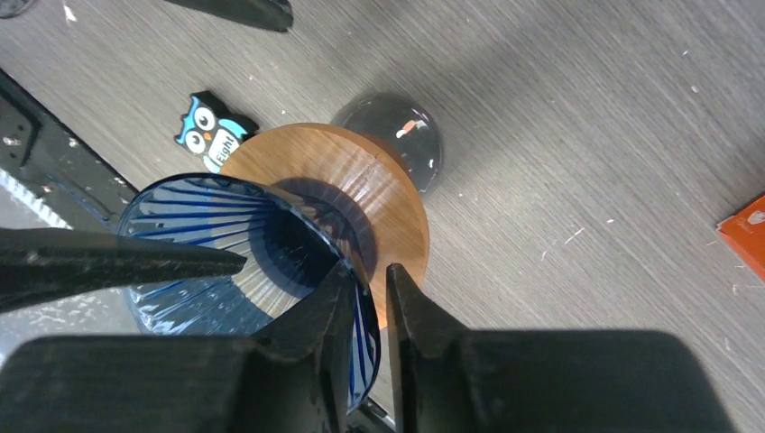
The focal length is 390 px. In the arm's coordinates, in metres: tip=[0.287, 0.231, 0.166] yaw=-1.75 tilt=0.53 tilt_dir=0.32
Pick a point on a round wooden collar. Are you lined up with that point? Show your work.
Round wooden collar: at (361, 181)
Spot straight below the gripper: (375, 259)
Gap right in the image ≈ -0.007 m
Gap up in the image ≈ 0.030 m
Image right, in the arm's axes = (cos(yaw), sin(yaw)) = (cos(-1.75), sin(-1.75)) = (-0.178, -0.984)
Image up, in the arm's axes = (-sin(yaw), cos(yaw)) = (0.984, -0.178)
Move = gap right × image right + gap up × image up = -0.007 × (-0.178, -0.984) + 0.030 × (0.984, -0.178) = (0.031, 0.002) m
Target = tip + move = (0.287, 0.231) + (0.031, 0.002) = (0.318, 0.233) m
Length of the move = √(0.031² + 0.002²) = 0.031 m
Lined up (within 0.02 m)? 0.031 ≥ 0.02, so no
